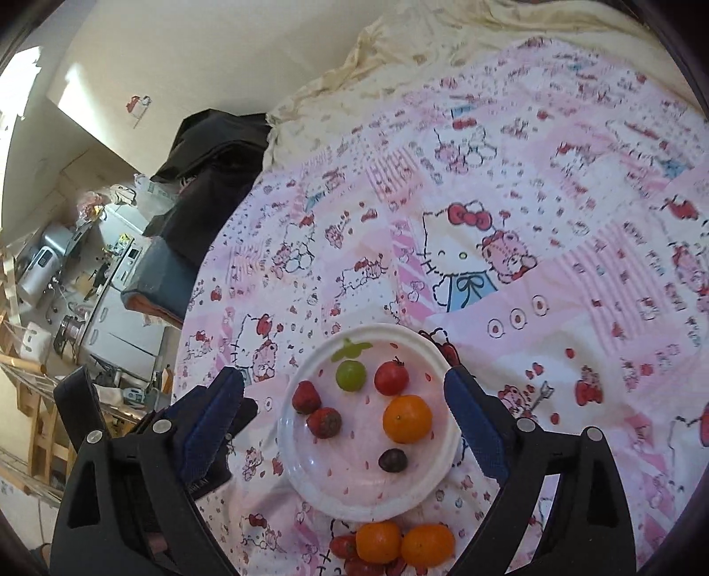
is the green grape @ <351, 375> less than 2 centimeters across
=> no
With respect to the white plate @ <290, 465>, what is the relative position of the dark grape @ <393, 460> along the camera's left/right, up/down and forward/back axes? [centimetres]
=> right 10.0 centimeters; up 3.8 centimeters; back 4.2 centimeters
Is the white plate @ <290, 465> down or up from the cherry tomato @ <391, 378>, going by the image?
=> down
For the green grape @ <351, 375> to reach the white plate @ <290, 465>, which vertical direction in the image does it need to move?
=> down
